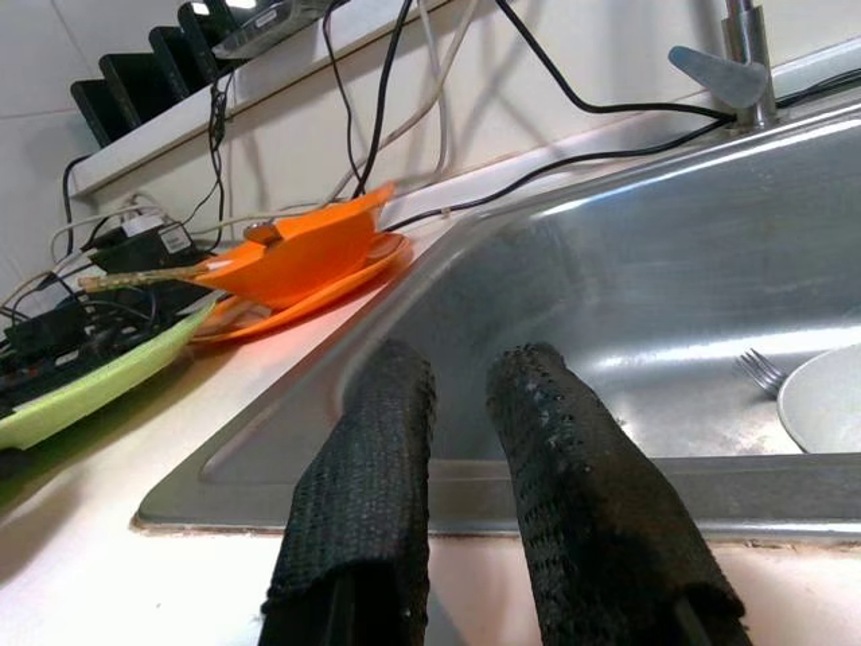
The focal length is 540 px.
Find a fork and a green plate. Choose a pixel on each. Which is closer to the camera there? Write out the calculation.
Fork: pixel (770, 377), depth ≈ 40.7 cm
Green plate: pixel (58, 409), depth ≈ 31.3 cm
Compare the depths: 31.3 < 40.7
Closer to the camera: green plate
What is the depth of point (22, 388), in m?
0.494
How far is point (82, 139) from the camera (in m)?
0.863
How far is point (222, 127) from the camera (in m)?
0.623
